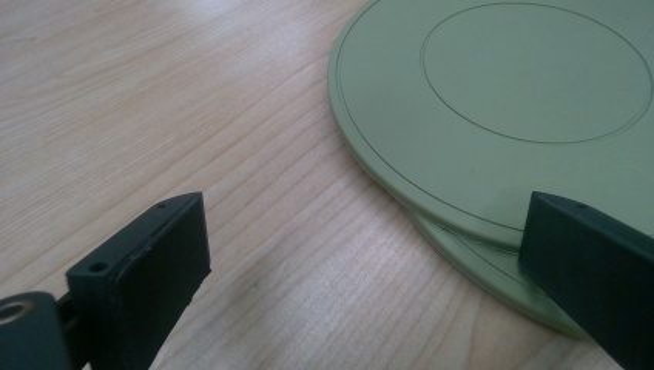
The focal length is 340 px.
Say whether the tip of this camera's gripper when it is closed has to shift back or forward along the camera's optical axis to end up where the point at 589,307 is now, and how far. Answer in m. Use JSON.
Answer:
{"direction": "back", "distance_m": 0.044}

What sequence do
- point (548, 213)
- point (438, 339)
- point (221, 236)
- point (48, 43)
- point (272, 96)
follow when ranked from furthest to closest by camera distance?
point (48, 43) → point (272, 96) → point (221, 236) → point (438, 339) → point (548, 213)

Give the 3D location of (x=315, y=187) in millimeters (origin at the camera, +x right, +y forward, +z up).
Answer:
(-5, 129, -1)

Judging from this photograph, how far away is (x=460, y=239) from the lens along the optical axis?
10.2cm

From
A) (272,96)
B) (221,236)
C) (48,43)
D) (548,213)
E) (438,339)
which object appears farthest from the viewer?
(48,43)

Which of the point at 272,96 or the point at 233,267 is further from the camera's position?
the point at 272,96

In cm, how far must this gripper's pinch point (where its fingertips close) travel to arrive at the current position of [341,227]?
1.1

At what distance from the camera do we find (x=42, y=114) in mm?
165

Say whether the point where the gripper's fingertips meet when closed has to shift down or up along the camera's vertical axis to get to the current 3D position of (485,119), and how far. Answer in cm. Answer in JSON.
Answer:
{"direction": "up", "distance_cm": 2.9}

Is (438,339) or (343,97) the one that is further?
(343,97)

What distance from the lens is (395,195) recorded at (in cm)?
10.3

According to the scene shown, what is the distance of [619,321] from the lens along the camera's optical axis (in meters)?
0.064

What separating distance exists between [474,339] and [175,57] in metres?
0.188

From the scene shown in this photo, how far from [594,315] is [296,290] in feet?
0.254

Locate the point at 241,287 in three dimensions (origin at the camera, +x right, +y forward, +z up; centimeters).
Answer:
(-2.9, 11.2, -3.4)

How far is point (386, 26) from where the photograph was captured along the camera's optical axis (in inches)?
5.90

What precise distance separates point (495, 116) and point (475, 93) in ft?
0.042

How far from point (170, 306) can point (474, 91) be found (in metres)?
0.114

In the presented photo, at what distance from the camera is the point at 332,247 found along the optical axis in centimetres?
11.6

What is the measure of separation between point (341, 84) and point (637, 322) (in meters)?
0.107

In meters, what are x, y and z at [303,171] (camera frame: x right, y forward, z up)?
(-0.010, 0.133, 0.005)

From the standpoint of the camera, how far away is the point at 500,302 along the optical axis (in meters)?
0.102

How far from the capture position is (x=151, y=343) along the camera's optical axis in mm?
65

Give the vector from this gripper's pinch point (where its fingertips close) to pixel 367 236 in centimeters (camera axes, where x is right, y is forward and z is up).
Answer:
(0.5, 0.4, -1.0)

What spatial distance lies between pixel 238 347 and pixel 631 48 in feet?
0.580

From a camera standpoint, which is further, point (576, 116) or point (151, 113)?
point (151, 113)

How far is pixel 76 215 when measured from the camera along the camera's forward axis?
0.132m
